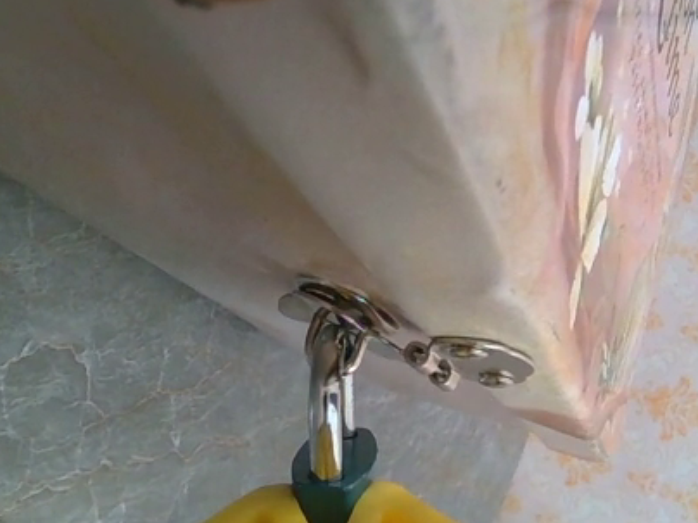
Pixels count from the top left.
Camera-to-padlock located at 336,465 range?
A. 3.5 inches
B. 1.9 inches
A
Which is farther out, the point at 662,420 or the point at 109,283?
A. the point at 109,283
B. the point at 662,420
B
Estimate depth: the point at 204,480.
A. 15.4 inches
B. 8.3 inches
B
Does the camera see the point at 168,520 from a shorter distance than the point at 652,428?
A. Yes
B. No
A
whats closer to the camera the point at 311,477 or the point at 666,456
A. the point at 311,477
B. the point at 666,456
A
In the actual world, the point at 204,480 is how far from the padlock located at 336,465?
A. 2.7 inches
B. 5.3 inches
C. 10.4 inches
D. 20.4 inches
B
